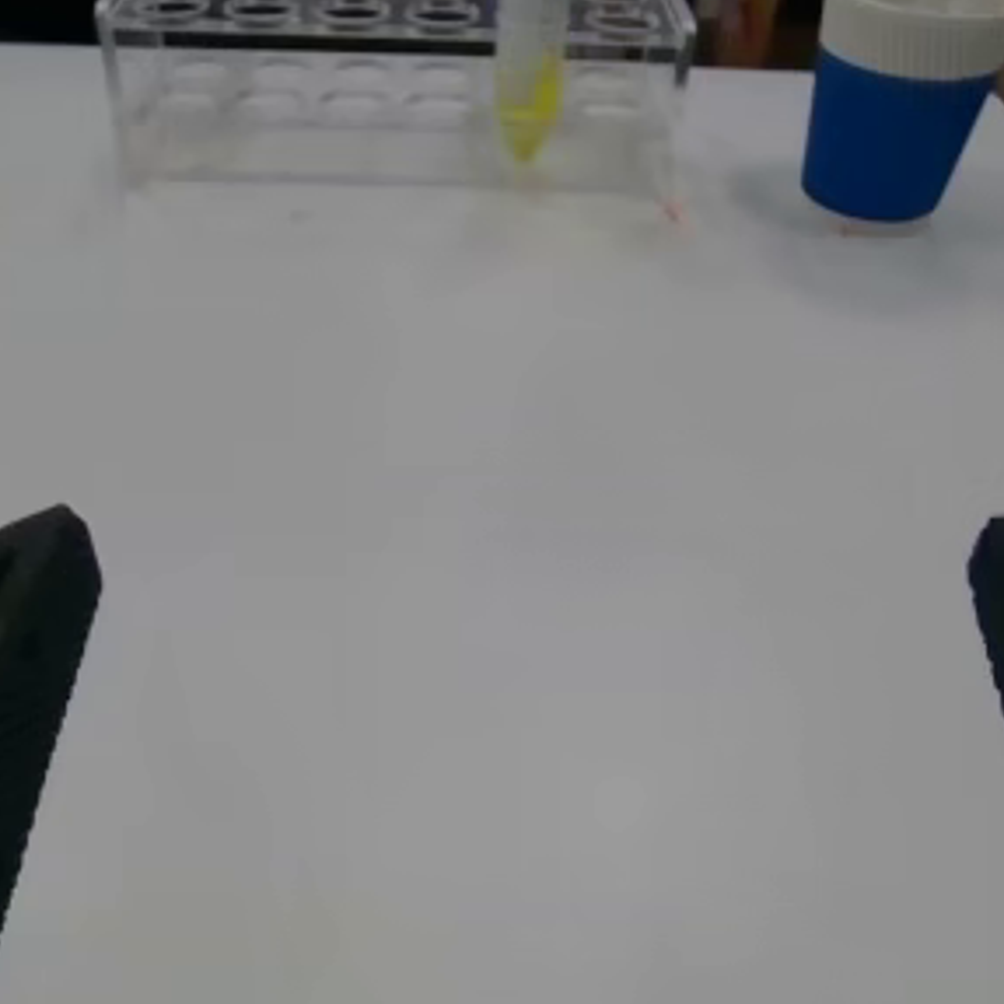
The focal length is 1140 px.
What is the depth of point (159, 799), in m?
0.267
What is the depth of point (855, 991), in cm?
23.8
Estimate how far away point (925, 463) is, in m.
0.367
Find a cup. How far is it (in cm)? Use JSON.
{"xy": [921, 15], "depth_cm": 41.3}
